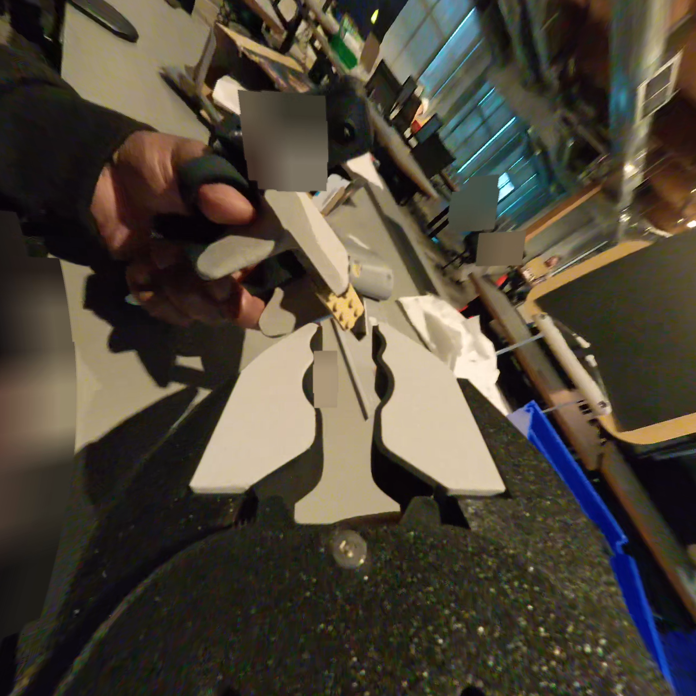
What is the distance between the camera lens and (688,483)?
6.008 feet

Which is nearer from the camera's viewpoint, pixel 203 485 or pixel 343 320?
pixel 203 485

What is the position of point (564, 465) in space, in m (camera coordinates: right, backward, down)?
(0.303, -0.407, 0.165)

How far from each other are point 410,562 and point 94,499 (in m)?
0.168

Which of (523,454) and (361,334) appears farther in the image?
(361,334)

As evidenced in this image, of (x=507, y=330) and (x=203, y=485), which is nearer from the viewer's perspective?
(x=203, y=485)

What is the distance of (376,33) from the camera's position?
2.792 meters

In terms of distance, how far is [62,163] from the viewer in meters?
0.156

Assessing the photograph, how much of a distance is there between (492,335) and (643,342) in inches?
54.27

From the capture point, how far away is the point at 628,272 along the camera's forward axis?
1.800 feet

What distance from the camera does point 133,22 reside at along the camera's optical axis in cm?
39.2

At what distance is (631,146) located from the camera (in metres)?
3.964

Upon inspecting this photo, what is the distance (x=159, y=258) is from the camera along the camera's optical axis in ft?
0.523

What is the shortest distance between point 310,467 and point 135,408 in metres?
0.155

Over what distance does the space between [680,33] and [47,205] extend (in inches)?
236.62

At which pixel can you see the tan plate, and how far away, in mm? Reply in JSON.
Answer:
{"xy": [344, 307], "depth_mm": 137}

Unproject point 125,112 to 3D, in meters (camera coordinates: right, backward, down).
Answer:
(-0.224, -0.295, -0.237)

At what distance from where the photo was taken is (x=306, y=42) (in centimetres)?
438.1
